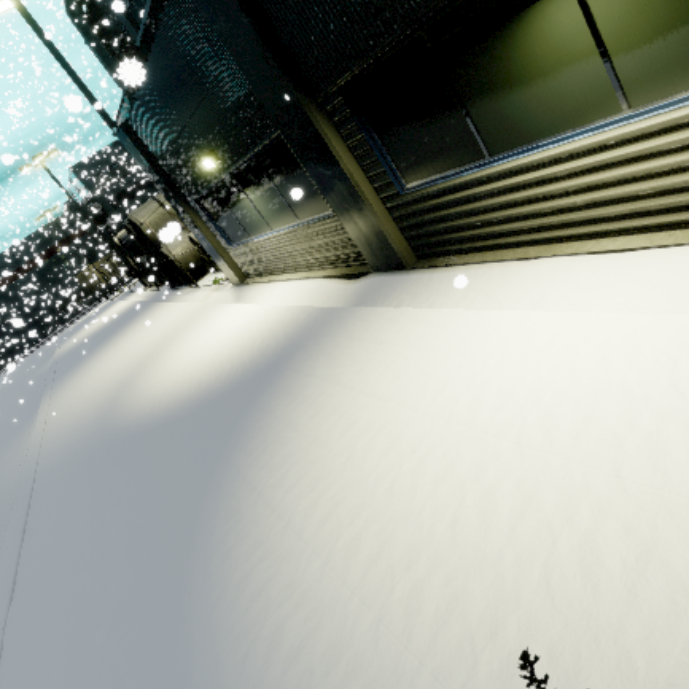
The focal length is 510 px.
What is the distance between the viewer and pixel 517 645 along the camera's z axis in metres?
2.25

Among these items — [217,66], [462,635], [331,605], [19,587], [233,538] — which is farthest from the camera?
[217,66]

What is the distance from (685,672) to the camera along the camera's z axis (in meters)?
1.82

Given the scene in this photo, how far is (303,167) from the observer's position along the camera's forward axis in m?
7.80

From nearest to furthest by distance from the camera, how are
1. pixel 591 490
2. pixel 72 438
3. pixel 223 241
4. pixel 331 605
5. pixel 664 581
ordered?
pixel 664 581 < pixel 591 490 < pixel 331 605 < pixel 72 438 < pixel 223 241

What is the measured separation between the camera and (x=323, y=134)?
641 centimetres

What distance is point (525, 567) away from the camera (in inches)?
97.9

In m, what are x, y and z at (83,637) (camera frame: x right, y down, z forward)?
(-2.08, 2.32, 4.30)

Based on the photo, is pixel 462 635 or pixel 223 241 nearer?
pixel 462 635

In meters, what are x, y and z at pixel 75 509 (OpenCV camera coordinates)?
(-3.48, 2.12, 6.86)

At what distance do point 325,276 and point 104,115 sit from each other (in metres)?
9.93

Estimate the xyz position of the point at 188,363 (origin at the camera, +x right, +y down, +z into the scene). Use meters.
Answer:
(-2.95, 0.33, 9.76)

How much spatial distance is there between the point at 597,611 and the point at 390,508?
4.61 ft

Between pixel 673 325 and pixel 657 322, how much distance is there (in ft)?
0.37

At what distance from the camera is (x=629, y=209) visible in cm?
426

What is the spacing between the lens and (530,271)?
504cm

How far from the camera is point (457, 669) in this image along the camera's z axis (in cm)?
231

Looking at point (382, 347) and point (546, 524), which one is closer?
point (546, 524)

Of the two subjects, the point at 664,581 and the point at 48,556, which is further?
the point at 48,556

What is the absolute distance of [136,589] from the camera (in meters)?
4.40

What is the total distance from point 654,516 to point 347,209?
5.80m

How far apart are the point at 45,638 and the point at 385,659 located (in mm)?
3637

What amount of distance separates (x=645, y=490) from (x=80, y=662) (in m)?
4.12
